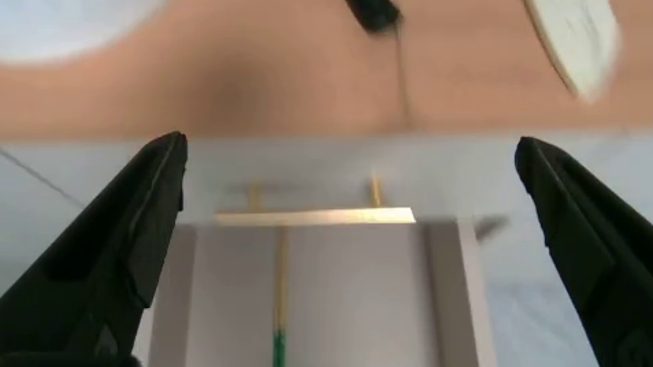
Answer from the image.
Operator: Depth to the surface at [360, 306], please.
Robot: 61.9 cm.
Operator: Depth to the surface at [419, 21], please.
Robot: 27.9 cm.
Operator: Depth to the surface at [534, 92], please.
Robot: 26.0 cm.
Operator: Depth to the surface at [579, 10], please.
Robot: 28.5 cm.
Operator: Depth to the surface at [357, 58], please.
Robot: 26.5 cm.
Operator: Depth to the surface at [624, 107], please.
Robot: 25.8 cm.
